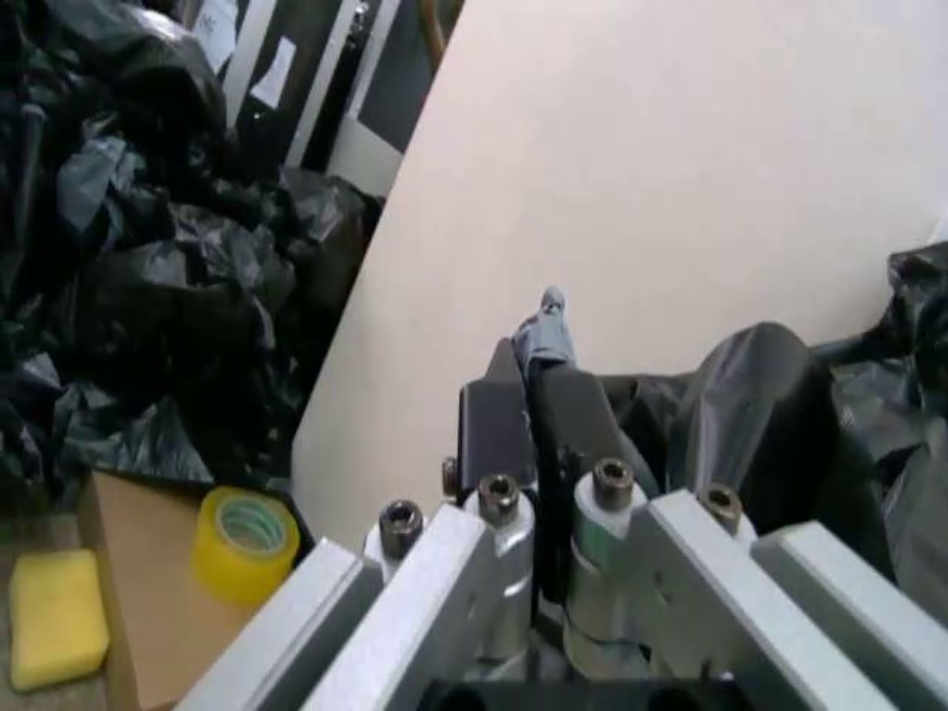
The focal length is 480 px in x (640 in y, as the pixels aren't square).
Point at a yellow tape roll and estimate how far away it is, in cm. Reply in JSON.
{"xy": [248, 533], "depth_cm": 60.2}
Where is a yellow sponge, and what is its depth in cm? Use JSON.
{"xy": [57, 615], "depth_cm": 46.2}
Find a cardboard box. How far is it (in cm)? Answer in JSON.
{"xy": [169, 630], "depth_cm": 46.8}
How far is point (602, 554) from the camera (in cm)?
8.8
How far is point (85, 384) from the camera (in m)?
0.584
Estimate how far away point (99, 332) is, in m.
0.583
